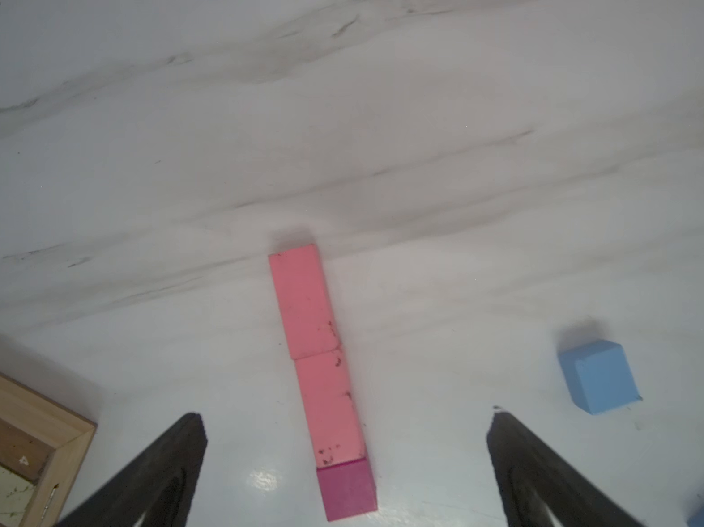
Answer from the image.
- Does dragging the blue cube at pixel (601, 384) leftward take it away from the middle of the image?
A: no B: yes
- A: no
- If the long pink brick at pixel (296, 267) drifted to the left in the image, would it gain clearance from the blue cube at pixel (601, 384)?
A: yes B: no
- A: yes
